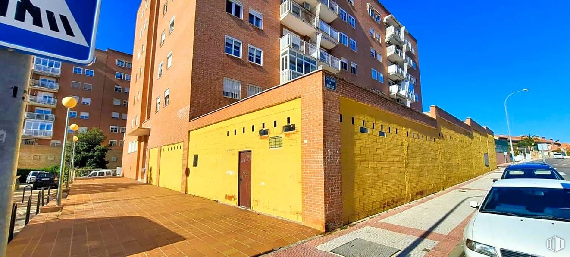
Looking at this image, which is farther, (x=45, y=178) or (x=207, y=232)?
(x=45, y=178)

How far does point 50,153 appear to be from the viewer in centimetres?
3766

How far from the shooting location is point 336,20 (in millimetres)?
25578

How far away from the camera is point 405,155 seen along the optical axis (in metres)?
10.2

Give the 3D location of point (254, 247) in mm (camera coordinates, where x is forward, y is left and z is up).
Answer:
(5113, 623, -2396)

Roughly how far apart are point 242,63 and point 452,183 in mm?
14796

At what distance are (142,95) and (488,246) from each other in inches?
1042

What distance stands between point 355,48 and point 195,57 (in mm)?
18986

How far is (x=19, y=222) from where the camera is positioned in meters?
9.70

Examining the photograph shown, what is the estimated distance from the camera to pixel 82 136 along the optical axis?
35.5 meters

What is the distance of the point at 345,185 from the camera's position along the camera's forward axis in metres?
7.01

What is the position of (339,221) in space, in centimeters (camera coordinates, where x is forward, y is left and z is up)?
(656, -141, -241)

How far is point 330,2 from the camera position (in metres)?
24.0

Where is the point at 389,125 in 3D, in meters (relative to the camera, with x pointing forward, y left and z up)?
(9.67, -4.01, 0.13)

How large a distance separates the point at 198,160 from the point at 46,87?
4604 cm

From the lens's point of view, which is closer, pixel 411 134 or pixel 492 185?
pixel 492 185

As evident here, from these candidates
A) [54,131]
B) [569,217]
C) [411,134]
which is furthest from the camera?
[54,131]

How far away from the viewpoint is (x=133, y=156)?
2458cm

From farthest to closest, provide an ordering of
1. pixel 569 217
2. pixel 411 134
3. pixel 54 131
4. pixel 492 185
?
pixel 54 131
pixel 411 134
pixel 492 185
pixel 569 217

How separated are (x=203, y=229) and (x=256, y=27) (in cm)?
1554

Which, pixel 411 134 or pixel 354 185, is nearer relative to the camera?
pixel 354 185

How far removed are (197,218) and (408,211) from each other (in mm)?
6762

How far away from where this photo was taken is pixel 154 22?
79.3 feet
